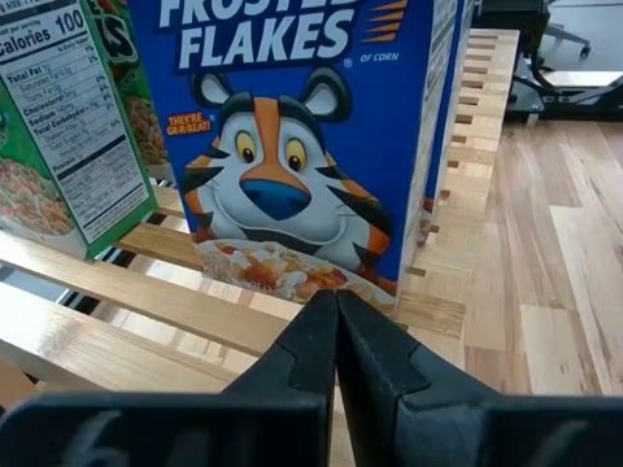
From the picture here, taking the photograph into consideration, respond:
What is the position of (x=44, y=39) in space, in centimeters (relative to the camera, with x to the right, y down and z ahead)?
(-8.4, -6.1, 12.9)

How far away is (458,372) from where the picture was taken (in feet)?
0.214

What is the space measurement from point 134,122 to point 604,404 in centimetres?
19.9

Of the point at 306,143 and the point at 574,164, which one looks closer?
the point at 306,143

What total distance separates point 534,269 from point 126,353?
0.357m

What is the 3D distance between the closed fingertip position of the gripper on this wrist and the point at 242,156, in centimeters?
4.9

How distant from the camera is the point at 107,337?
14.1cm

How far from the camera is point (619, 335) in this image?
1.054 feet

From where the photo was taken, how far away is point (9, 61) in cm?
12.2

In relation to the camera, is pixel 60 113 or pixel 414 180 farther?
pixel 60 113

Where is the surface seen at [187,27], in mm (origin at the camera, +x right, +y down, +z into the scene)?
(-29, -48, 97)

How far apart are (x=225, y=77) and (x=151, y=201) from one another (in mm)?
107

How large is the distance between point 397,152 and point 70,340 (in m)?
0.125

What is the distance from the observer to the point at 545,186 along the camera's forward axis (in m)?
0.472

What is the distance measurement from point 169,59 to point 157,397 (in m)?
0.093

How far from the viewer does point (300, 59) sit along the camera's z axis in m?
0.092

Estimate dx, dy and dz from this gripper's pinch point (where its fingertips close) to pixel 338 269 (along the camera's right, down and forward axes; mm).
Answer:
(1, -9, 16)

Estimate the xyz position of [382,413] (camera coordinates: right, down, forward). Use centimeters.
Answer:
(1.1, 2.8, 6.6)

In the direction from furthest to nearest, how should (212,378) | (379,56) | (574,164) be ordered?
(574,164), (212,378), (379,56)

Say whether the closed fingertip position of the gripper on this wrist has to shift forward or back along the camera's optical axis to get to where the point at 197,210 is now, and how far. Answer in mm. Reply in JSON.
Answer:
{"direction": "forward", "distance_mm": 24}

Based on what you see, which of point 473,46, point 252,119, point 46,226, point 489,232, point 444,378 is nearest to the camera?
point 444,378

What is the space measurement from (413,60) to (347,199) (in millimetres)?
38

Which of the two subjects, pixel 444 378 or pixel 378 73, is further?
pixel 378 73

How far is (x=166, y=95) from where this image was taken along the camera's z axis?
11.1 cm

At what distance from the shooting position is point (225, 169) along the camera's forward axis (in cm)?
11.9

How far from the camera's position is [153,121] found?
18.8 centimetres

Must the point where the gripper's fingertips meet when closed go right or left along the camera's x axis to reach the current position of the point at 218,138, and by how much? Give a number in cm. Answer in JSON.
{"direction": "left", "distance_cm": 3.2}
